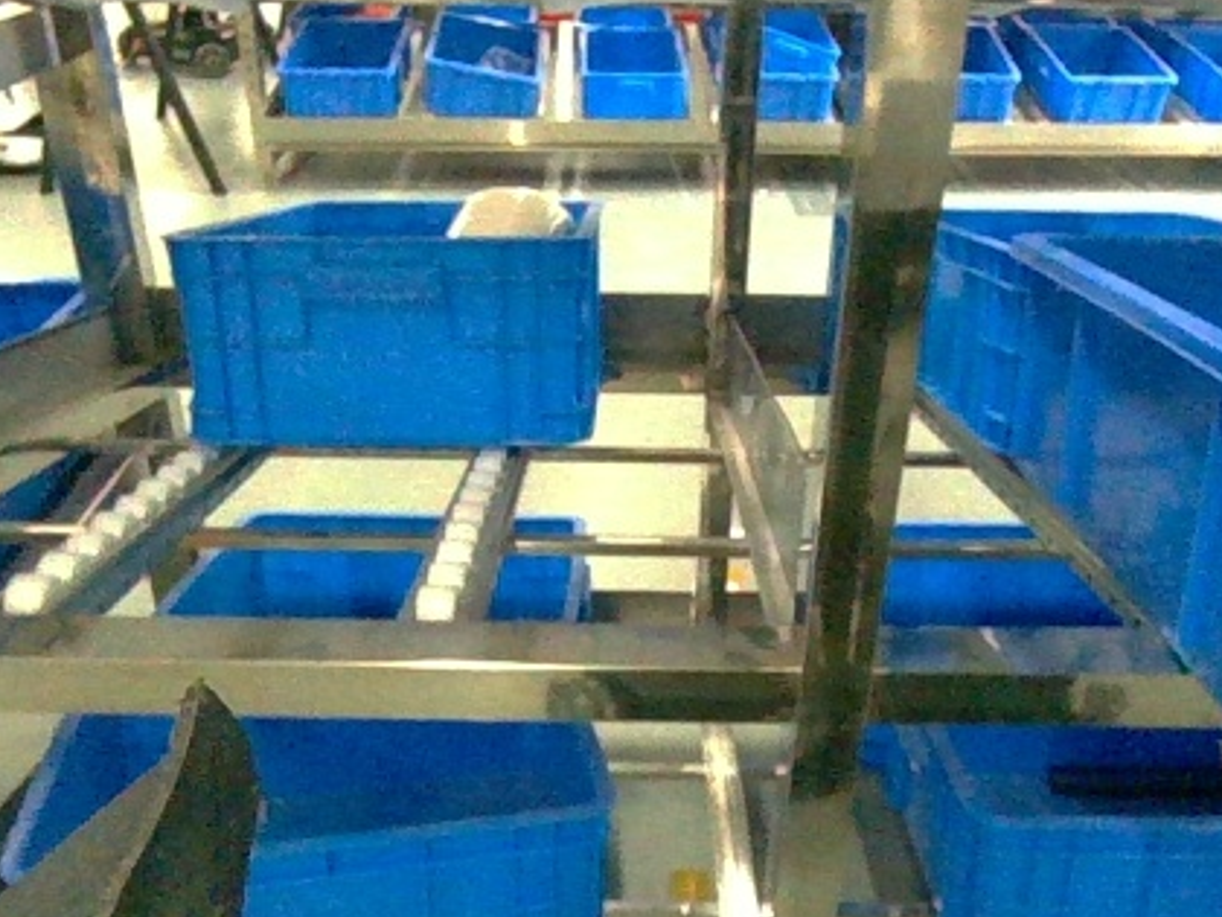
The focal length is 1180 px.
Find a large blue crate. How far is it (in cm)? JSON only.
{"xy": [347, 324], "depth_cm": 87.2}
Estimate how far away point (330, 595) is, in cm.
145.9
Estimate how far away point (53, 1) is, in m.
1.044
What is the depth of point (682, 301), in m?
1.273
